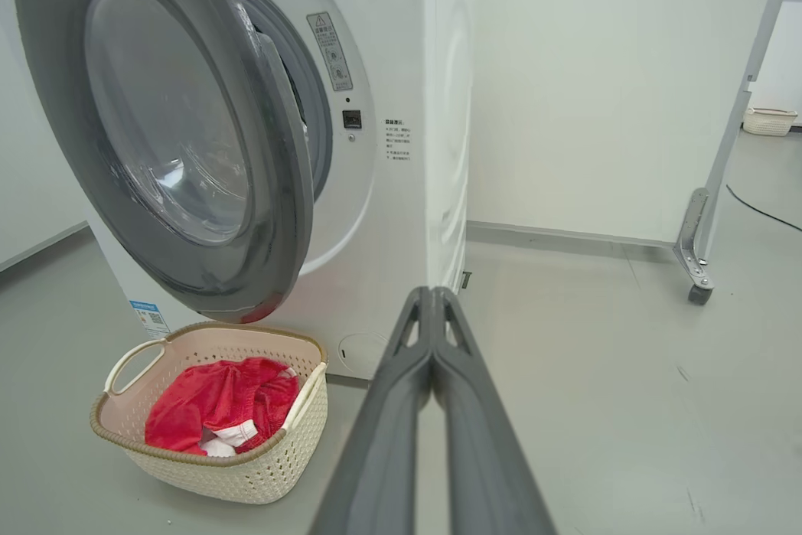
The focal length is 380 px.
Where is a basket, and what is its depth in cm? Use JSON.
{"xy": [252, 477], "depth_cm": 42.9}
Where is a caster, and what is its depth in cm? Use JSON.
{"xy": [697, 293], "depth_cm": 84.4}
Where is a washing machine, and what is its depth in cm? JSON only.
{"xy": [259, 109], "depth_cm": 27.6}
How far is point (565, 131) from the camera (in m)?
0.88
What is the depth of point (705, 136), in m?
0.80
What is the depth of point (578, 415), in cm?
61.0
